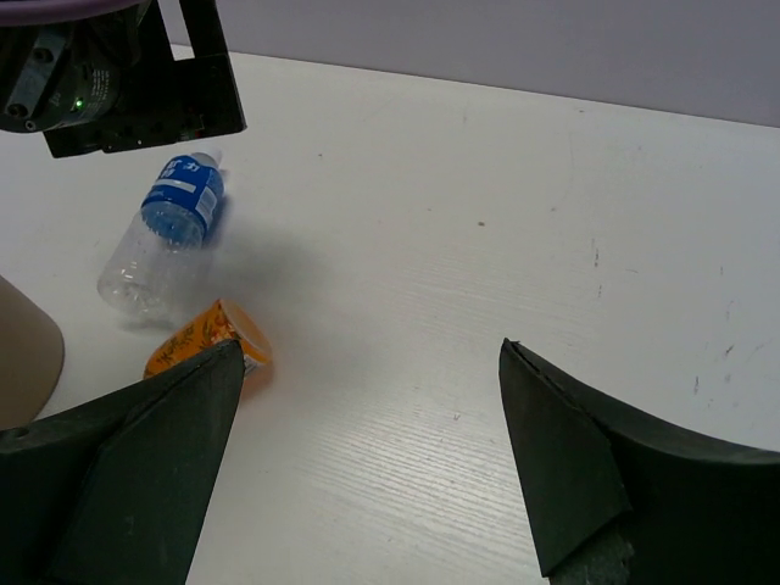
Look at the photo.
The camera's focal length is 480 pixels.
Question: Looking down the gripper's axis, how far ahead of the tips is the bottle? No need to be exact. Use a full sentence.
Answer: Counting only the direction the gripper points, the bottle is ahead of the jaw tips by 244 millimeters.

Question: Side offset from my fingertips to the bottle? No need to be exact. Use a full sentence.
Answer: Compared with the fingertips, the bottle sits off to the side by 237 millimeters left.

